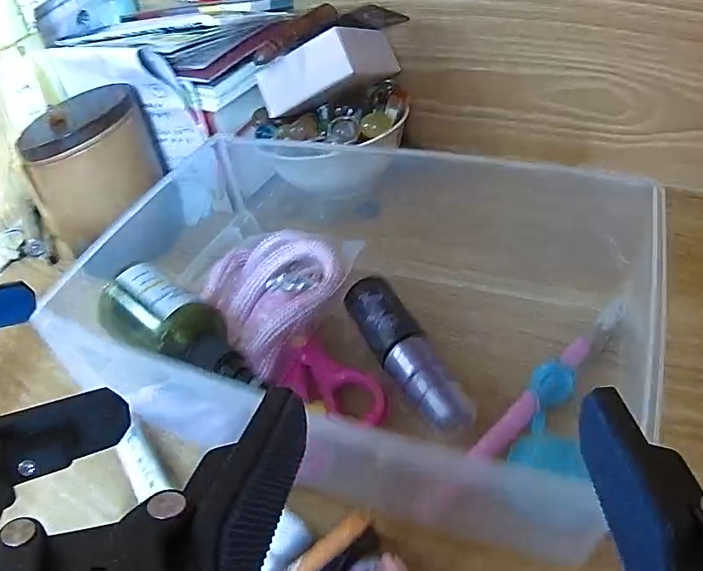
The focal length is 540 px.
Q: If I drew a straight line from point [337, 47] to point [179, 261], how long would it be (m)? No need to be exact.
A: 0.16 m
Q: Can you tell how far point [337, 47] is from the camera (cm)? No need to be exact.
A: 31 cm
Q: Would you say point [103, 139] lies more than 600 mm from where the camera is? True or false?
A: False
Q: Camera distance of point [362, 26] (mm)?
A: 331 mm
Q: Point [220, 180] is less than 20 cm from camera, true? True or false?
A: False
